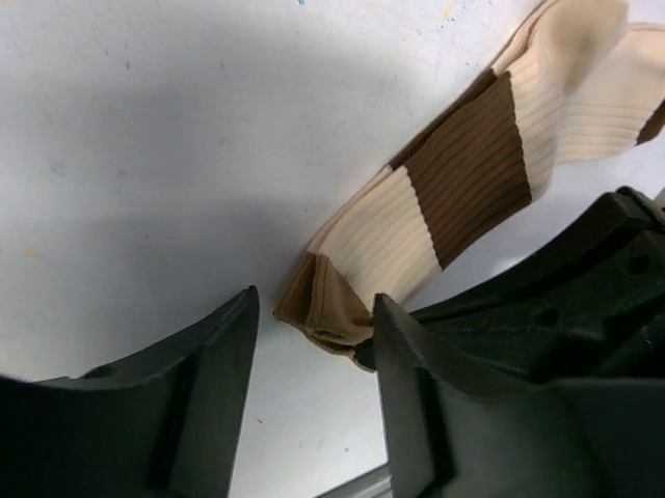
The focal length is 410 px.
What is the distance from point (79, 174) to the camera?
104 mm

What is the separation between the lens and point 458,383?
0.228 feet

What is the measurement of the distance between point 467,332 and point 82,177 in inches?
5.50

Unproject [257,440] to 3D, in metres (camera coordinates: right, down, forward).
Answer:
(-0.034, 0.088, 0.188)

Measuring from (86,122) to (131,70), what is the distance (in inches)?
0.69

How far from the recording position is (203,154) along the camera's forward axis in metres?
0.12

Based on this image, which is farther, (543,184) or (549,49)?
(543,184)

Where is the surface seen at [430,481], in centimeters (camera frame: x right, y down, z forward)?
(1.7, 4.0, 7.1)

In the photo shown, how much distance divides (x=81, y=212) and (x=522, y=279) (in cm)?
15.5

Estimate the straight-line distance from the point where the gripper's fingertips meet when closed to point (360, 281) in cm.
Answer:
3.5

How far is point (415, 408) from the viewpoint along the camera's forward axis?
0.243 ft

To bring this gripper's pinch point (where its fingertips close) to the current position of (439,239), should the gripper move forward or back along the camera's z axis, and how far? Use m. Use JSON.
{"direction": "forward", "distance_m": 0.047}

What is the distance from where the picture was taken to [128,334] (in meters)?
0.13

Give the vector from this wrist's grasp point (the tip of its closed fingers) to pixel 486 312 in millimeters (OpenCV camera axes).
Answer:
(68, 7, 12)

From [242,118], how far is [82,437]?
0.10 metres

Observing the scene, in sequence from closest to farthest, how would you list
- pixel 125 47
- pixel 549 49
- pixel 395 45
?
pixel 125 47 < pixel 395 45 < pixel 549 49

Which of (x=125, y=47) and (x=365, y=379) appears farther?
(x=365, y=379)

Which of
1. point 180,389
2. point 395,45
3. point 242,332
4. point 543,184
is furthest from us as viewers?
point 543,184

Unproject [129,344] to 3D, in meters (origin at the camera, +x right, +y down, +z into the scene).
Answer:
(-0.066, 0.030, 0.132)

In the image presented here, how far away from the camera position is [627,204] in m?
0.15

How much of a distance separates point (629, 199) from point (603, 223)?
0.02 meters

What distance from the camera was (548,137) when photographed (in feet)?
0.70

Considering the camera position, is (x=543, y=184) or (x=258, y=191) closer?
(x=258, y=191)

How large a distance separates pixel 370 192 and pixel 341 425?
0.447 feet

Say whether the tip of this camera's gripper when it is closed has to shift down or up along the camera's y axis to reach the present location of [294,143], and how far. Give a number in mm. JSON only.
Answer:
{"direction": "up", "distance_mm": 54}

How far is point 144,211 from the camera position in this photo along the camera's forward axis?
0.386ft

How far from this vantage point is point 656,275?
0.400 ft
